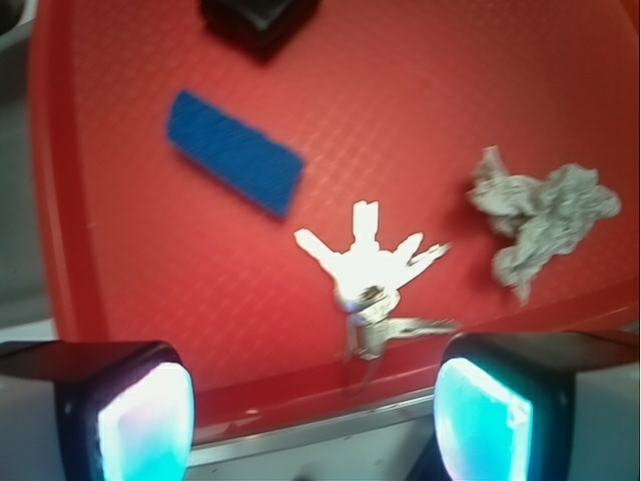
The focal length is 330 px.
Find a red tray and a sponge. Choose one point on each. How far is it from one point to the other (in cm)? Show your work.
Red tray: pixel (388, 92), depth: about 17.4 cm
Sponge: pixel (258, 167), depth: about 14.8 cm
Gap in the image plane: about 8.0 cm
Depth gap = 17.4 - 14.8 = 2.6 cm
Straight-line distance = sqrt(gap in the image plane^2 + depth gap^2) = sqrt(8.0^2 + 2.6^2) = 8.4 cm
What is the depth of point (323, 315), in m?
0.167
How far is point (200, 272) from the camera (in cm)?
16.6
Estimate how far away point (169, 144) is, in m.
0.169
